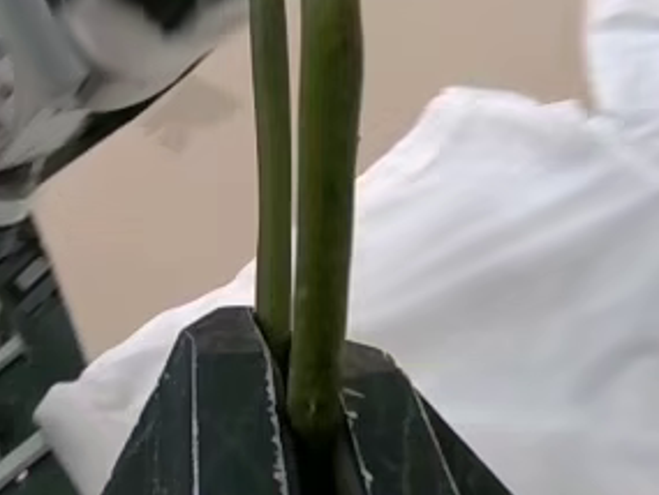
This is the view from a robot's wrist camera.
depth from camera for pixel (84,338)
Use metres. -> It's roughly 0.480 m from the lens.
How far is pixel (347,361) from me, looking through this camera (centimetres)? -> Roughly 7.8 cm.
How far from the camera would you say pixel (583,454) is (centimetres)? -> Depth: 27.7 cm.
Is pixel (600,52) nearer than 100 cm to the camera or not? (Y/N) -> Y
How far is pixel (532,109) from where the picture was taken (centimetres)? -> Estimated at 40.9 cm.
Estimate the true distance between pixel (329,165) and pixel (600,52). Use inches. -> approx 14.8 in
